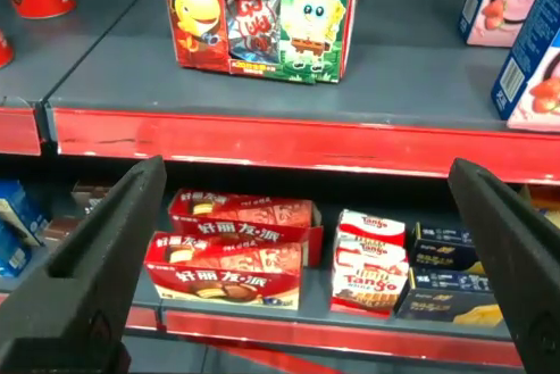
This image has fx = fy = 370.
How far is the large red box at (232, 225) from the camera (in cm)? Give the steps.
Physical size ~ 25.8 cm
Edges: (171, 220), (322, 234)
Size in pixels = sqrt((322 - 171)**2 + (234 - 220)**2) = 152 px
Depth = focal length * physical size / size in pixels = 370 * 25.8 / 152 = 62.8 cm
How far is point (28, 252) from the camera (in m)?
0.712
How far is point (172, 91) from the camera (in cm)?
34.6
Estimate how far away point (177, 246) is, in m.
0.609
